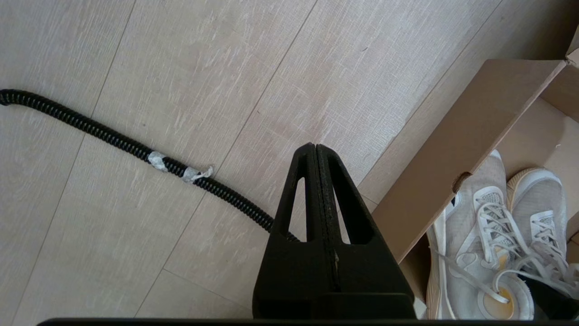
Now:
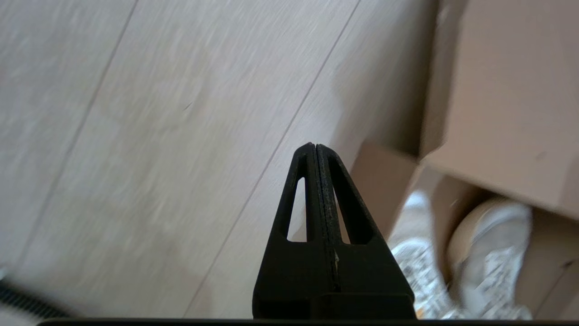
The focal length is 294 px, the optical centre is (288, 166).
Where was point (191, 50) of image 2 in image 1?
[377, 0]
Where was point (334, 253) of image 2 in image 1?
on the gripper
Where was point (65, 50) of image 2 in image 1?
out of view
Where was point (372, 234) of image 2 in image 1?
on the gripper
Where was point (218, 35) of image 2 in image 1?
out of view
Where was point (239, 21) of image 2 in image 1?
out of view
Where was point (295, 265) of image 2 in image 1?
on the gripper
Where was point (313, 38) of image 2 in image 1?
out of view
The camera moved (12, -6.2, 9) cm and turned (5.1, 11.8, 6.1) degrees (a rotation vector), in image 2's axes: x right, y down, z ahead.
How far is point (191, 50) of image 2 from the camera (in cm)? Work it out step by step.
Same point in image 1: (377, 0)
Lens distortion: small
With the camera's turn undone = (377, 0) rotated by (-5.1, -11.8, -6.1) degrees = (296, 33)
Disparity in x = 296 - 191 = 105 px
Pixels from centre = 296 - 288 = 8 px
Depth = (focal length * move right - pixels from centre * move ahead) / disparity = (294 * 12 - 8 * 9) / 105 = (3528 - 72) / 105 = 3456 / 105 = 32.9 cm
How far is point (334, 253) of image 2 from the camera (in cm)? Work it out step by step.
Same point in image 1: it moves with the camera, so can't triangulate
Depth by eye ≈ 8.2 cm
